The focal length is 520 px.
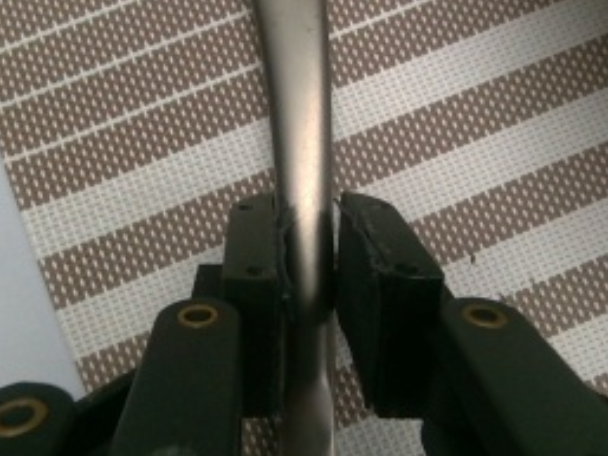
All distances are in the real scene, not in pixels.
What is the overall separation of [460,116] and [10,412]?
105 mm

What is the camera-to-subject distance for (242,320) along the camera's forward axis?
75 mm

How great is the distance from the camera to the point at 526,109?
121 millimetres

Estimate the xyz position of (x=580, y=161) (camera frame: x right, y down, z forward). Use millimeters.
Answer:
(61, -15, 121)

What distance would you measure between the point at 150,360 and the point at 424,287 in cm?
3.9

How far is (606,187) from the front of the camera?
0.395ft

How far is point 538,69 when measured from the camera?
12.3cm

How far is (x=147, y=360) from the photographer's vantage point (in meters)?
0.062

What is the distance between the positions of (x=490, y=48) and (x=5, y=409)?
0.119 meters

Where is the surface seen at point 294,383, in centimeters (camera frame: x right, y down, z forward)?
(-0.2, 2.8, 9.3)

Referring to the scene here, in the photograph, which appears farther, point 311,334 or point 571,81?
point 571,81

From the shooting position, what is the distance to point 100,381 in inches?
4.17

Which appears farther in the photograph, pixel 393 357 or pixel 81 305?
pixel 81 305

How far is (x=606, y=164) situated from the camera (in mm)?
121

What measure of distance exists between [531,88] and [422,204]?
0.037 m

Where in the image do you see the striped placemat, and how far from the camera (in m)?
(490,185), 0.118 m

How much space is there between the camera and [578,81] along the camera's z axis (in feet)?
0.403

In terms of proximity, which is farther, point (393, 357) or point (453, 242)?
point (453, 242)
